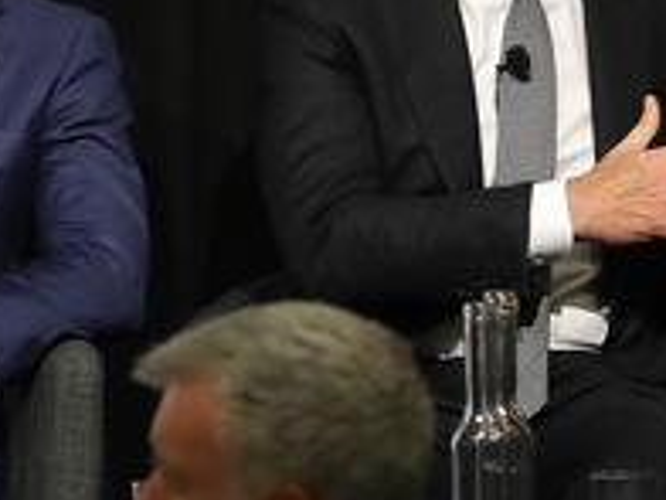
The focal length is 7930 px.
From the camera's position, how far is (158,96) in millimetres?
11468

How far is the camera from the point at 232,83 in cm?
1150

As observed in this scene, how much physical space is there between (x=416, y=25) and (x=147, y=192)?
1.06 metres

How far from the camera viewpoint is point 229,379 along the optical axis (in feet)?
21.5

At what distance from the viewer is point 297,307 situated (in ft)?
21.9

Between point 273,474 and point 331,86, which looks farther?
point 331,86

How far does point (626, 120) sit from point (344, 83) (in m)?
0.38

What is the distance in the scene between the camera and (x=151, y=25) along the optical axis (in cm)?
1148

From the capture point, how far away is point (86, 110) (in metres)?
10.4

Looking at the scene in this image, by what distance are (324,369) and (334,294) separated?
141 inches

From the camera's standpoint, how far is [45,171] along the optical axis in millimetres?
10329

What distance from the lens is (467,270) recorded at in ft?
32.7

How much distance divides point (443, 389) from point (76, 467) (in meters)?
0.87

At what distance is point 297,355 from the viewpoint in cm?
656

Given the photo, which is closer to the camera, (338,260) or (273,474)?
(273,474)

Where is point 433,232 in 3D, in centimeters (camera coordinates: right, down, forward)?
(13, -2, 1000)

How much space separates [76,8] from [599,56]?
28.0 inches

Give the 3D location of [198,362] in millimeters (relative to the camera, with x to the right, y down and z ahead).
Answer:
(-112, 94, 6628)

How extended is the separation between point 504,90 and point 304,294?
40 cm

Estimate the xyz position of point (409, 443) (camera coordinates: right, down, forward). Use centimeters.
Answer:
(6, 16, 655)
